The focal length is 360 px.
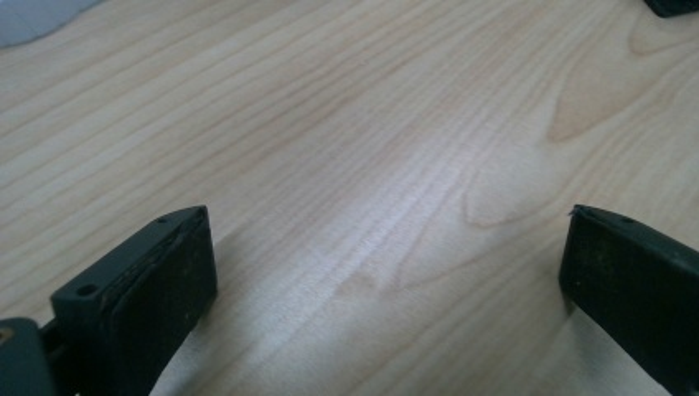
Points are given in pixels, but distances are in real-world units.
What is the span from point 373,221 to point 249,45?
84 mm

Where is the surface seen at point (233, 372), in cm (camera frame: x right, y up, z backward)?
(-2.8, -4.2, -8.6)

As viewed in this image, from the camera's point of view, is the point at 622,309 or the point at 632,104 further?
the point at 632,104

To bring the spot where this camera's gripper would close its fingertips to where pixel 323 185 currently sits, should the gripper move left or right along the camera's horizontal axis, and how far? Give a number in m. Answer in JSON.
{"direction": "left", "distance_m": 0.017}

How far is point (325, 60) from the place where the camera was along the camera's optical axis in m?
0.132

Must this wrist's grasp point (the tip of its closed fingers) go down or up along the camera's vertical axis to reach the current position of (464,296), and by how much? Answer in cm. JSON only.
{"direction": "down", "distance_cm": 1.9}

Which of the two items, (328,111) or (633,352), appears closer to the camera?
(633,352)

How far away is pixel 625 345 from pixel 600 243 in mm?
20

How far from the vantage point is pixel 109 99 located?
0.123 metres

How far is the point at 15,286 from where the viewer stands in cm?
9.5

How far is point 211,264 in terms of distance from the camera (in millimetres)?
81

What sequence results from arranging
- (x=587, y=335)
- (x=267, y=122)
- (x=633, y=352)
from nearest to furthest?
1. (x=633, y=352)
2. (x=587, y=335)
3. (x=267, y=122)

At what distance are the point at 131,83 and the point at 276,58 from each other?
52 millimetres

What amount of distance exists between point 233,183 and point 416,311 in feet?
0.212

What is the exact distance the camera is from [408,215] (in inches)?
4.15

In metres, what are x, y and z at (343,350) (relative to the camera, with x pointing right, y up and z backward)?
(-0.002, -0.038, -0.089)

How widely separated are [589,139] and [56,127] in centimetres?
17.7

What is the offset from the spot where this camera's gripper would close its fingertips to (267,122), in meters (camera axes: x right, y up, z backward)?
(-0.037, 0.033, -0.006)

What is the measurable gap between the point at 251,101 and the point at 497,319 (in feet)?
0.333

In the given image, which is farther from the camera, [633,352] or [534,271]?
[534,271]

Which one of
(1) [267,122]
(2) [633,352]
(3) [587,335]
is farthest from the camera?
(1) [267,122]

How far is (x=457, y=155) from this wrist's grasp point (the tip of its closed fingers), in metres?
0.033

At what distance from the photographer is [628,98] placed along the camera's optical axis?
0.414 feet

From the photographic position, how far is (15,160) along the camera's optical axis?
0.112 m

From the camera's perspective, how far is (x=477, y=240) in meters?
0.102

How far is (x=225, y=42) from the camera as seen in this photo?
13.5 centimetres

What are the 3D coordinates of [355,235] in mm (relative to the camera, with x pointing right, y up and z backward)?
(2, -10, -102)
